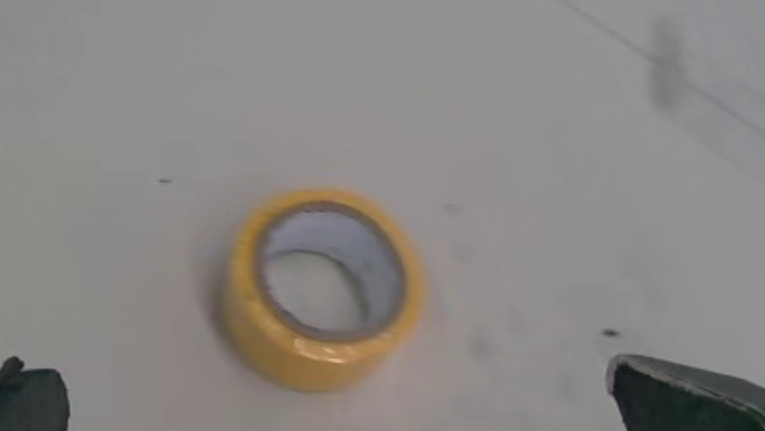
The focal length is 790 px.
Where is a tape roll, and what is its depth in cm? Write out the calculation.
Position in the image: (337, 225)
Edges: (245, 359), (388, 216)
Span in the image = √((388 − 245)² + (359 − 216)²) = 202 px
True span ≈ 4.7 cm
Depth = focal length × true span / span in the image = 790 × 4.7 / 202 = 18.4 cm
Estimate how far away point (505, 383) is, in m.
0.184
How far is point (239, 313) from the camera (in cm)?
16.9
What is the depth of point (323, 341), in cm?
16.8
